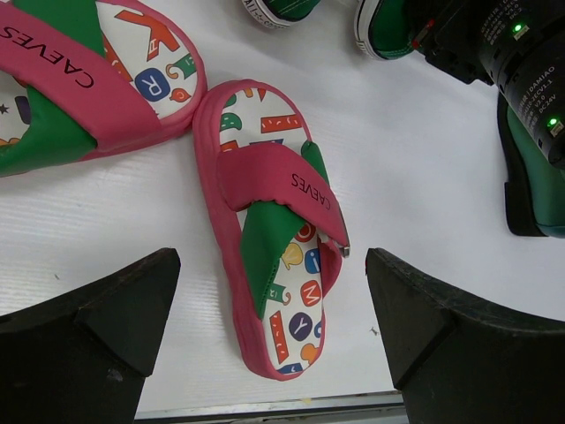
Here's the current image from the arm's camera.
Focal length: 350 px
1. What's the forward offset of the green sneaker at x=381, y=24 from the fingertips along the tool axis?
Close to 23.4cm.
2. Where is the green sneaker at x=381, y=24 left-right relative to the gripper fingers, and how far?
That's 9.0cm right.
